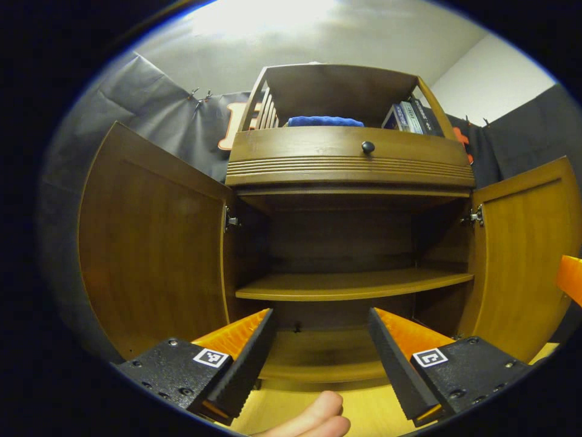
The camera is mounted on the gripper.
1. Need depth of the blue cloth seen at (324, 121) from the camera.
That's 0.376 meters.
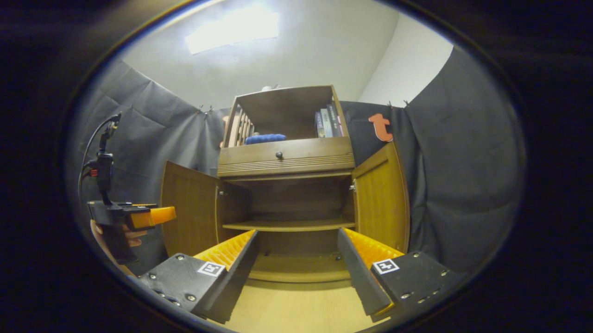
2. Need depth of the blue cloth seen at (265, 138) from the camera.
That's 0.617 meters.
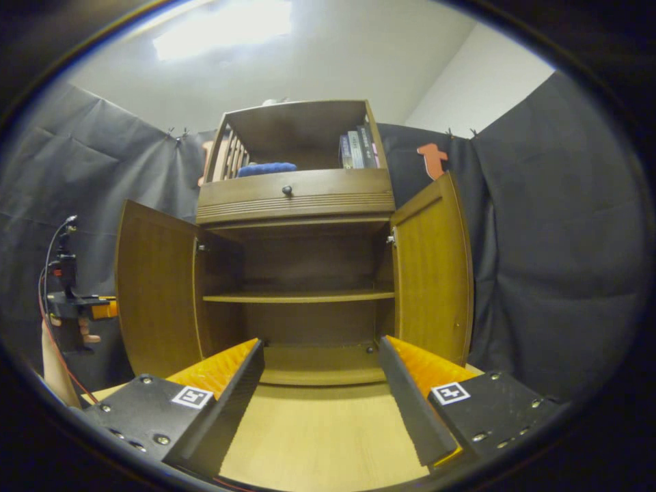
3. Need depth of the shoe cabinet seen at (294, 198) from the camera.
That's 0.560 meters.
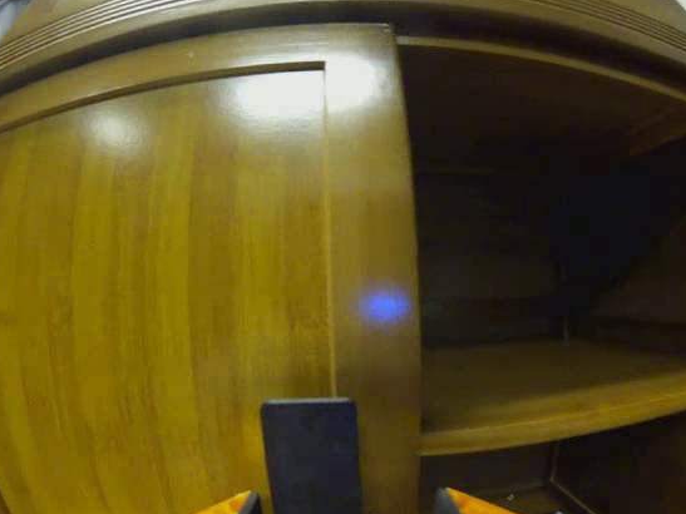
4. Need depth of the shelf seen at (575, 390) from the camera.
That's 0.192 meters.
